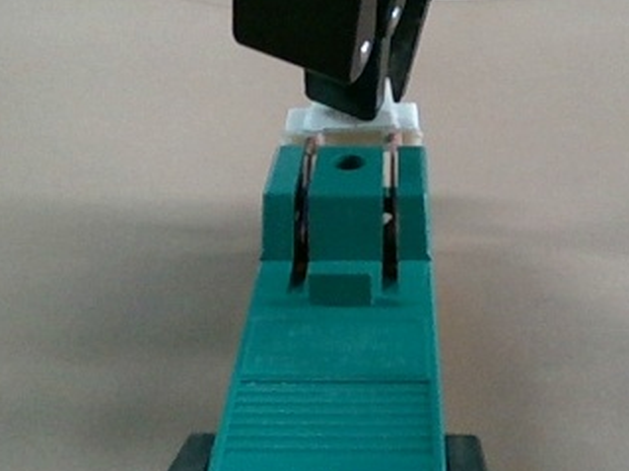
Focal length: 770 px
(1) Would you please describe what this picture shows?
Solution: A teal-green part with two slots, a small round hole and a ridged section extends over a plain beige surface, with a white piece at its far end and a black part above it.
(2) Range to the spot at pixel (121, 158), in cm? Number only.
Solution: 31.7
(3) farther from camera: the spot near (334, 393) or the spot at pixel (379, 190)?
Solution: spot at pixel (379, 190)
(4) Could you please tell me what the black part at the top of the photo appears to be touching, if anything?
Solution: A white piece
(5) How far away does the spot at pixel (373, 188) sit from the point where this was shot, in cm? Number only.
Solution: 19.0
